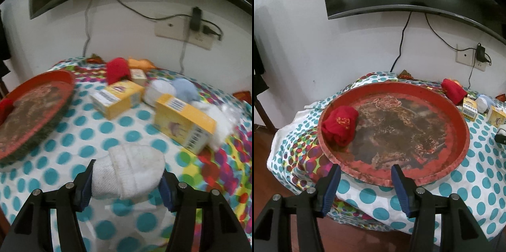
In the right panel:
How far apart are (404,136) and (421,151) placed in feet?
0.16

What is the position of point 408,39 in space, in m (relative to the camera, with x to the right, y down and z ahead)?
(0.128, -0.356, 0.408)

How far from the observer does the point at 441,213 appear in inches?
2.48

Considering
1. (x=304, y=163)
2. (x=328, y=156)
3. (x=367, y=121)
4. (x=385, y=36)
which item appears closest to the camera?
(x=328, y=156)

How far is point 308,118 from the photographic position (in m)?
0.57

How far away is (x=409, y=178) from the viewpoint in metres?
0.09

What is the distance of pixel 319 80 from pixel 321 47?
206mm

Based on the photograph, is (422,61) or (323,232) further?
(323,232)

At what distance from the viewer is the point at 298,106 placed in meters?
0.78

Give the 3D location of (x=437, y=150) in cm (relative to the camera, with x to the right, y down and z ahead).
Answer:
(11.3, 4.6, 21.5)

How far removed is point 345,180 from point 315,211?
5.03 inches

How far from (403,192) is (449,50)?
55.9cm

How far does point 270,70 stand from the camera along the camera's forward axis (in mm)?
587

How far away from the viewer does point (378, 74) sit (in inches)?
18.62

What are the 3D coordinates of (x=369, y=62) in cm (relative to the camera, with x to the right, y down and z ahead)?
(-4.1, -29.3, 51.0)

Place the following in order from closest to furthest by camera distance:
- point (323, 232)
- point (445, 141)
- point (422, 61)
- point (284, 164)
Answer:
point (445, 141) → point (284, 164) → point (422, 61) → point (323, 232)

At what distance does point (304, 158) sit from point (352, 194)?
0.418ft

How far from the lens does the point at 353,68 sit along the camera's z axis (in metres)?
0.54

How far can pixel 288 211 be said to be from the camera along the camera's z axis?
50mm

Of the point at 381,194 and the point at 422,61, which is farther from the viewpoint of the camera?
the point at 422,61

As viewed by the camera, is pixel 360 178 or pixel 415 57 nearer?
pixel 360 178

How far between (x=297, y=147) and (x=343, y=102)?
234 mm

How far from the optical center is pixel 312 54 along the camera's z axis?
1.660 ft
